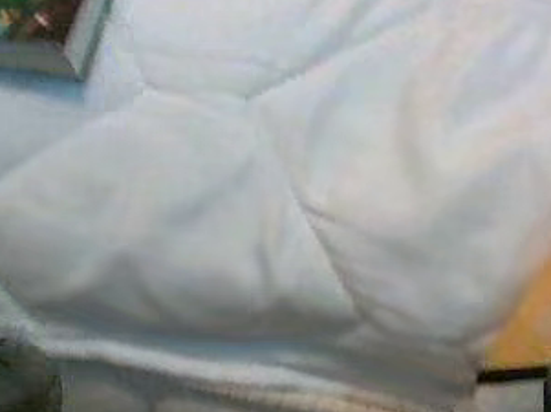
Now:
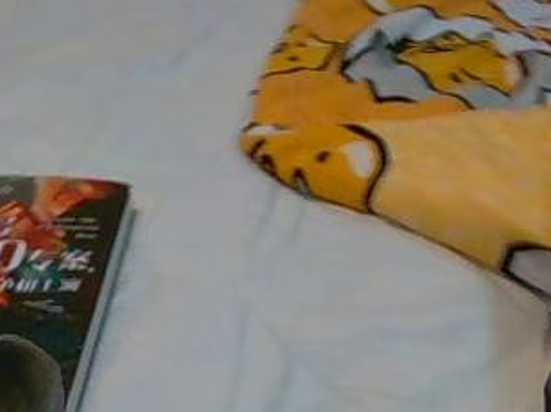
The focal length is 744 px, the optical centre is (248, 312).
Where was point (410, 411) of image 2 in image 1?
[535, 9]
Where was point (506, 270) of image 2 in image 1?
out of view
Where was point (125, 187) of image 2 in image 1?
out of view
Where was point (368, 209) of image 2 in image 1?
out of view
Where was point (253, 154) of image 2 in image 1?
out of view
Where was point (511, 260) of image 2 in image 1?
out of view
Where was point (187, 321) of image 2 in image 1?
out of view
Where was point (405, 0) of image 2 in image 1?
out of view
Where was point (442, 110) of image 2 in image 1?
out of view
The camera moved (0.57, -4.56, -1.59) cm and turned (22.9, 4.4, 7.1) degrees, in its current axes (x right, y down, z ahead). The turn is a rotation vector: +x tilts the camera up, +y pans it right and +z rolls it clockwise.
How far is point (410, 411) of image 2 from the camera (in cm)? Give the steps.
Same point in image 1: (535, 9)
Lens distortion: small
Without the rotation = (535, 9) rotated by (-22.9, -4.4, -7.1) degrees = (433, 298)
Shift in y = 298 − 411 = -113 px
Pixels from centre = 298 − 312 = -14 px
Depth = (focal length × move down − pixels from centre × move ahead) / shift = (744 × (-4.56) − (-14) × (-1.59)) / (-113) = (-3392.64 − 22.26) / (-113) = -3414.9 / (-113) = 30.2 cm
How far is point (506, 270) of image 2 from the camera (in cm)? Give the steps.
Same point in image 1: out of view, so can't triangulate
Depth by eye ≈ 35.9 cm
